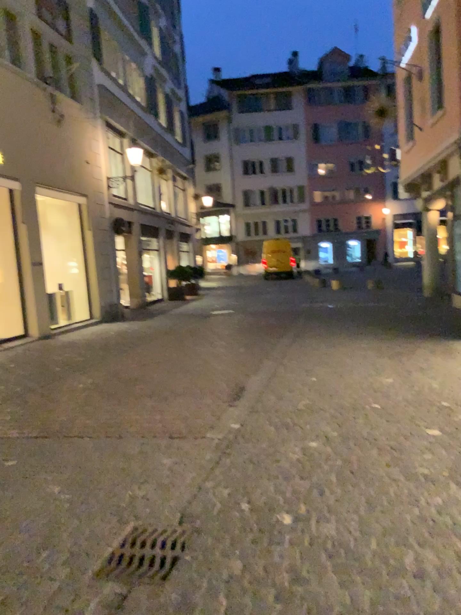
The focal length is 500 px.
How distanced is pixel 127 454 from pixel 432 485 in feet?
6.99

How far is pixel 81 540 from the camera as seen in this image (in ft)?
8.48

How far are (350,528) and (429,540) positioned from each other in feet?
1.19

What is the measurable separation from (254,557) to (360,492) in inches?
32.4

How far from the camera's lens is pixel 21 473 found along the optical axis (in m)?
3.52

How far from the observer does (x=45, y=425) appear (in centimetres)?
458

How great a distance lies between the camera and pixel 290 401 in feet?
15.2

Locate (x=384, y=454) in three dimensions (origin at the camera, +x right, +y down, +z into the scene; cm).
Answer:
(103, 102, 334)

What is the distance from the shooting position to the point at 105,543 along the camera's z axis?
256 centimetres

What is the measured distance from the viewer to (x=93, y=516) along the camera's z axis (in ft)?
9.30

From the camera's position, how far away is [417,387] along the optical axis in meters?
4.62

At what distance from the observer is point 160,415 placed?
460cm

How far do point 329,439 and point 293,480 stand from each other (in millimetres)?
690

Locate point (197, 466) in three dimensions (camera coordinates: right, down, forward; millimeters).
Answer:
(-225, 1141, 3471)

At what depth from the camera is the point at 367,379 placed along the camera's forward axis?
4.98 m

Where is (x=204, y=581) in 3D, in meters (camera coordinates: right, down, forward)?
(-0.11, 1.23, 2.21)
